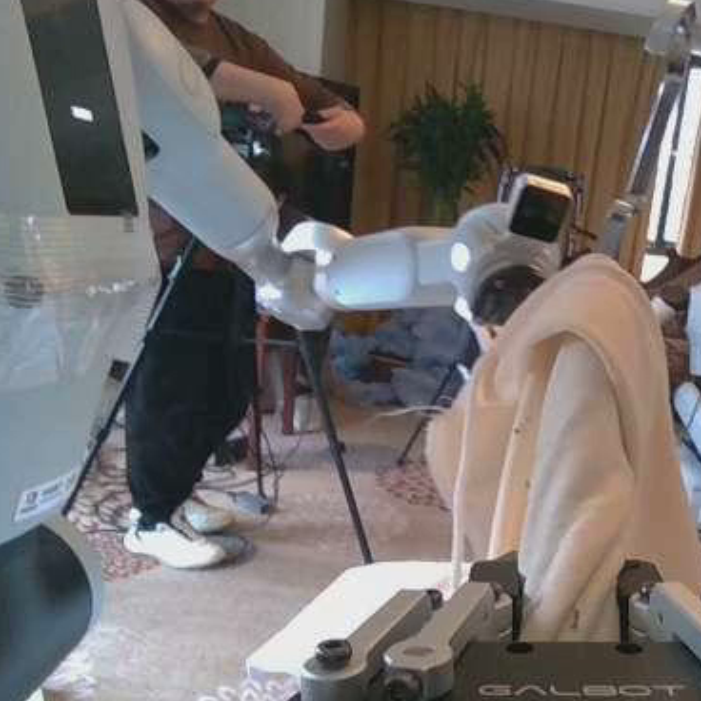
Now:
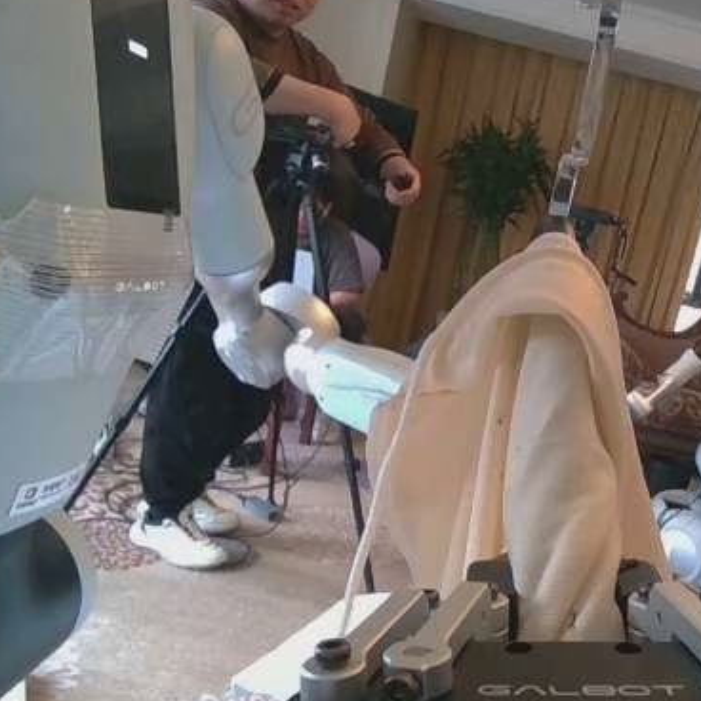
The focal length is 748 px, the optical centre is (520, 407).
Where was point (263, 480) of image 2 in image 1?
[251, 475]
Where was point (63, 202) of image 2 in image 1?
[26, 214]
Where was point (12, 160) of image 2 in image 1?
out of view
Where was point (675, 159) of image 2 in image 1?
[623, 108]
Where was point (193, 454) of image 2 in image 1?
[177, 455]
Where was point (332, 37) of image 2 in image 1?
[261, 17]
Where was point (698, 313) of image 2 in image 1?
[662, 260]
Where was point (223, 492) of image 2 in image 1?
[212, 491]
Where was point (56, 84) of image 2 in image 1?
[2, 100]
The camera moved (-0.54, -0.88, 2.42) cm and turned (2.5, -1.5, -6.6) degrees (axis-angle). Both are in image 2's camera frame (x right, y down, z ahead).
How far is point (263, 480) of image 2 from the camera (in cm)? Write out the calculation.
Match in image 1: (251, 475)
Lens distortion: small
With the camera's turn undone = (251, 475) rotated by (-2.5, 1.5, 6.6) degrees = (264, 477)
Parallax in y = 477 - 480 = -3 px, too small to triangulate
Depth ≈ 266.9 cm
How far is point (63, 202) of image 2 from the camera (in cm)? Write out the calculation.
Match in image 1: (26, 214)
Lens distortion: too large to triangulate
Depth ≈ 35.1 cm
